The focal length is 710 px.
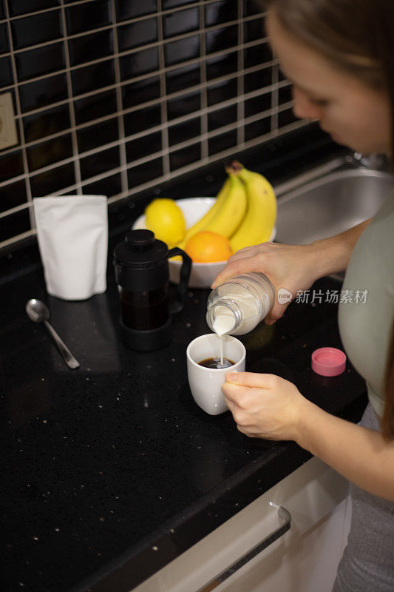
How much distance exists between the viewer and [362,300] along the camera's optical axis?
2.85 ft

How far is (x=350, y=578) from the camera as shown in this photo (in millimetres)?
1043

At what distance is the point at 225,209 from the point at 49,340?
0.45 metres

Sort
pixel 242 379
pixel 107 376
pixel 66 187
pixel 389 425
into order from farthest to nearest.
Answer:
pixel 66 187
pixel 107 376
pixel 242 379
pixel 389 425

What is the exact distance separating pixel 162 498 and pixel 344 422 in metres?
0.26

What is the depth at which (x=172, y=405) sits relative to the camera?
1.08 metres

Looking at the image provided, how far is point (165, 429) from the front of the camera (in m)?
1.04

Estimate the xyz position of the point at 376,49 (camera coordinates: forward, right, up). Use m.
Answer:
(0.60, 0.15, 0.21)

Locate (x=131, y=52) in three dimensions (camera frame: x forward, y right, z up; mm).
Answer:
(1425, -133, 491)

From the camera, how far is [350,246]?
1.15 metres

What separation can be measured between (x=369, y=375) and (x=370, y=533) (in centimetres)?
27

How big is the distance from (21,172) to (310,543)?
0.85m

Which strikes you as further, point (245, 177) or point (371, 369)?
point (245, 177)

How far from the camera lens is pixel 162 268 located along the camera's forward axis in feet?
3.77

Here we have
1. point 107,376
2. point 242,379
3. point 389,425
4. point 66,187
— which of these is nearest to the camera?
point 389,425

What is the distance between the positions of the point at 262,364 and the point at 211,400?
0.56 feet

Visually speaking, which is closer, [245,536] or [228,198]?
[245,536]

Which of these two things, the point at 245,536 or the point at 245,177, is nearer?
the point at 245,536

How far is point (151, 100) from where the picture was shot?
4.97ft

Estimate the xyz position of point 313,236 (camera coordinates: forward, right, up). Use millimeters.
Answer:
(1775, 292, 150)

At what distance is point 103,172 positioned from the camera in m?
1.48

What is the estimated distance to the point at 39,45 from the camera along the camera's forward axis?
127cm

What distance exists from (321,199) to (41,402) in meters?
0.99
